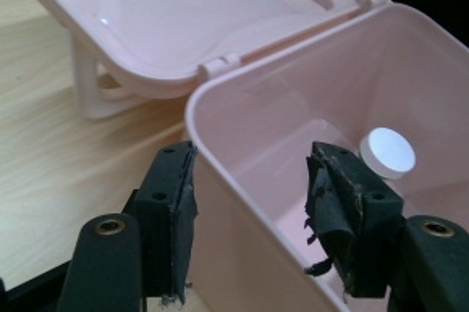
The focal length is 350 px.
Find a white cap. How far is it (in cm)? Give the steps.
Location: (388, 152)
Edges: (366, 134), (408, 170)
Size in pixels = √((408 - 366)² + (170 - 134)²) = 55 px
Actual size ≈ 4.0 cm
Depth = focal length × actual size / size in pixels = 350 × 4.0 / 55 = 25.5 cm
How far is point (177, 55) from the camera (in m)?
0.203
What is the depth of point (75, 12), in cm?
17.1
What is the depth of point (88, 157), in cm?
25.7
